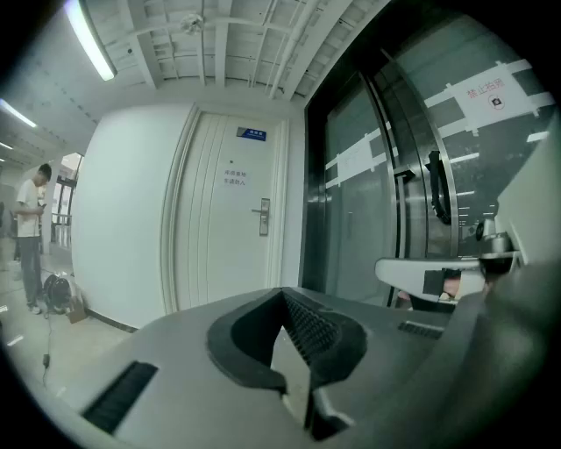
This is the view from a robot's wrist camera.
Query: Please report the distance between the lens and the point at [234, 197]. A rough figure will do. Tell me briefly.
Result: The point at [234, 197] appears at a camera distance of 112cm.
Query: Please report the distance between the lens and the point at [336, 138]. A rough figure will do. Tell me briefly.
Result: The point at [336, 138] appears at a camera distance of 103cm.
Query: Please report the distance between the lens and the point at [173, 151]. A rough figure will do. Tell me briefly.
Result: The point at [173, 151] appears at a camera distance of 91cm.
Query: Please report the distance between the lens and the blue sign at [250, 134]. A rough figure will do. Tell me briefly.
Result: The blue sign at [250, 134] appears at a camera distance of 117cm.
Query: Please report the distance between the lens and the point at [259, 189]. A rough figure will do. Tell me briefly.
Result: The point at [259, 189] appears at a camera distance of 119cm.
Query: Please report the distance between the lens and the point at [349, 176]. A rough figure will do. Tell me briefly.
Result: The point at [349, 176] appears at a camera distance of 88cm.
